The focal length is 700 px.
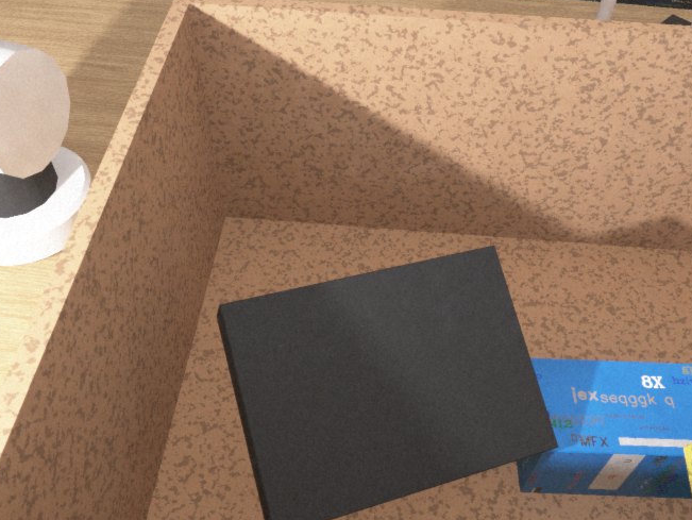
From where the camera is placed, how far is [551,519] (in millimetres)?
480

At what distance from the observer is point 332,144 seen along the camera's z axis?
1.904 ft

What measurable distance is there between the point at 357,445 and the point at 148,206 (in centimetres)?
19.4

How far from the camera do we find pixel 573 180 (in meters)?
0.588

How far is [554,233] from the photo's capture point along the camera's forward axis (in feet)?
2.098

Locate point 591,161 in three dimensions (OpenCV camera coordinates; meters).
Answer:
(0.201, -0.081, 0.571)

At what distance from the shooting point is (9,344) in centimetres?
56.8

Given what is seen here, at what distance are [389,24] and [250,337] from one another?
0.798 ft

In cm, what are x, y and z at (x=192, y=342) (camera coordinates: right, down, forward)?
(-12.5, 6.8, 56.8)

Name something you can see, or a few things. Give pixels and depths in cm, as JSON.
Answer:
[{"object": "box", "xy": [381, 386], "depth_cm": 41.5}]

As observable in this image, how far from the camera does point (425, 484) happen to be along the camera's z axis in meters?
0.405

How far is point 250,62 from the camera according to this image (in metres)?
0.526

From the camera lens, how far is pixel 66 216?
0.616 metres

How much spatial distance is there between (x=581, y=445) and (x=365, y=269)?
0.819 ft
